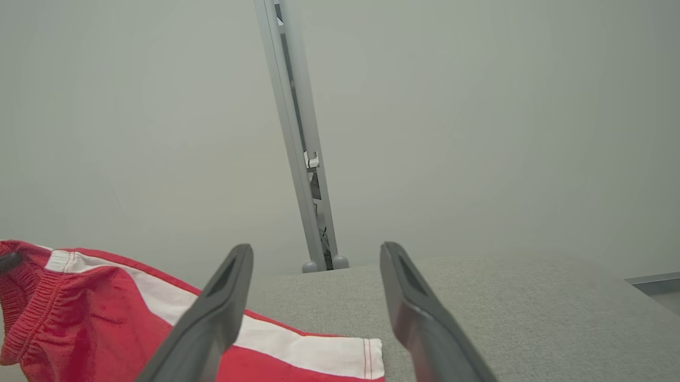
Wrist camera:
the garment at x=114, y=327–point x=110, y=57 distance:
24.1 inches
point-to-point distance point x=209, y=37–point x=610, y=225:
37.5 inches
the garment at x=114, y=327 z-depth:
9.2 inches
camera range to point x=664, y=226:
29.3 inches
